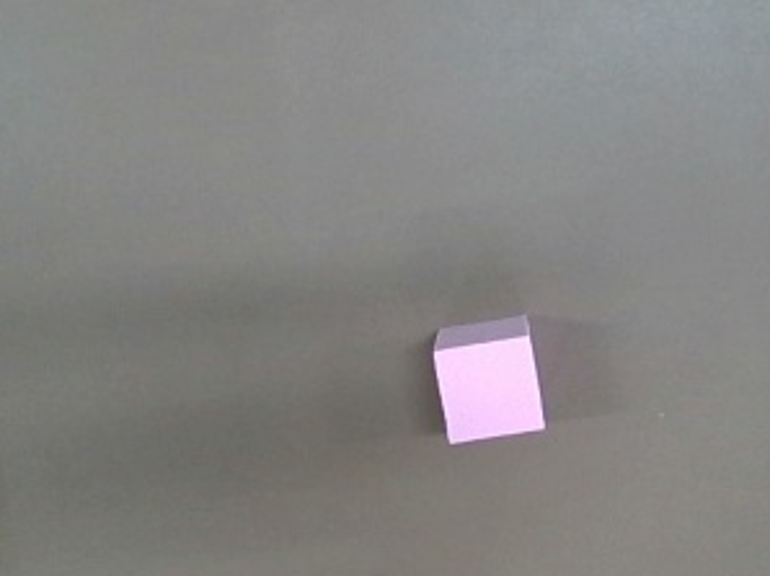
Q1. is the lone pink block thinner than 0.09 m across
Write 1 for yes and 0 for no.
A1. 1

